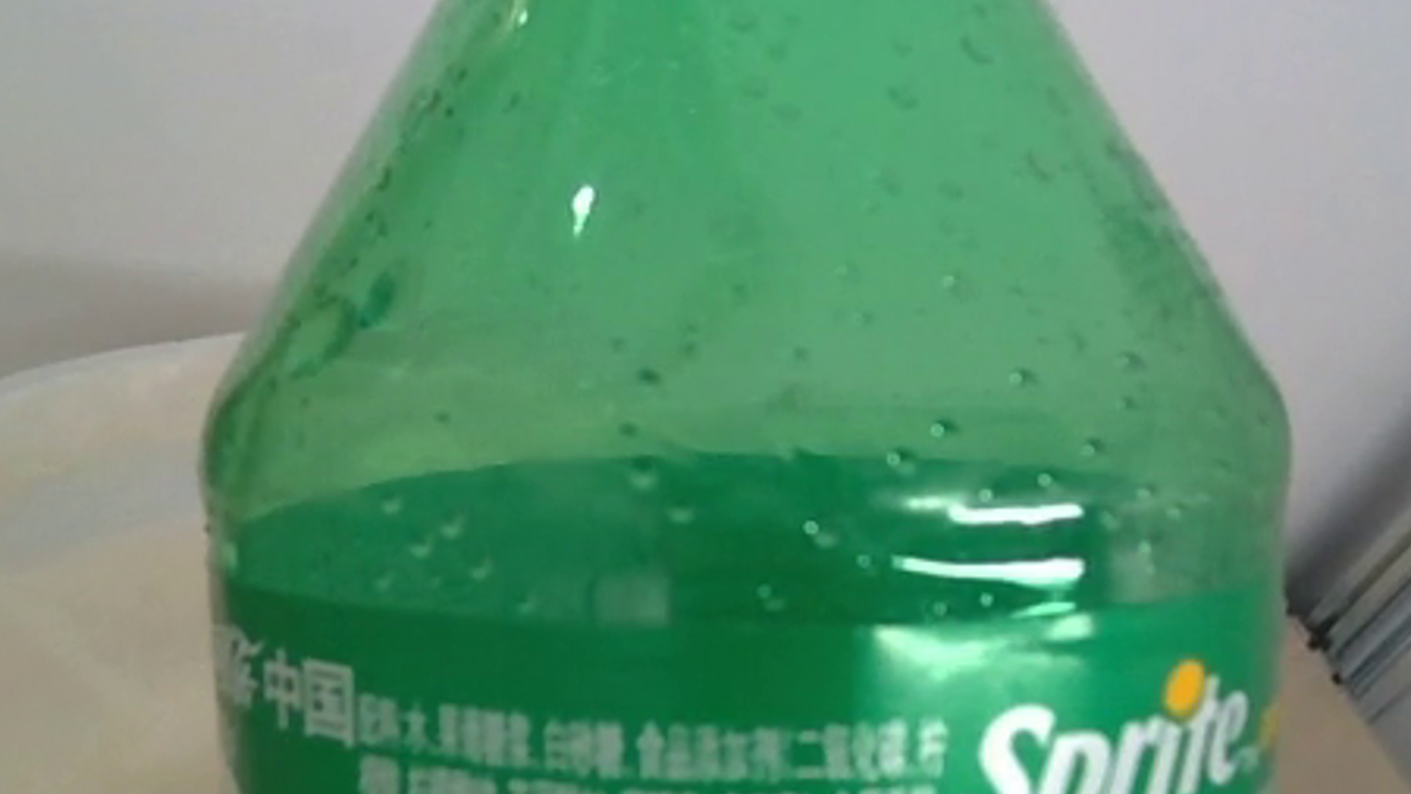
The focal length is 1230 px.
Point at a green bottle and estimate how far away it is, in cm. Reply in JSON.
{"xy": [747, 437], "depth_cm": 5.0}
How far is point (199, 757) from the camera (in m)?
0.372
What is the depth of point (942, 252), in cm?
5.5
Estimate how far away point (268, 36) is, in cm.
46.1
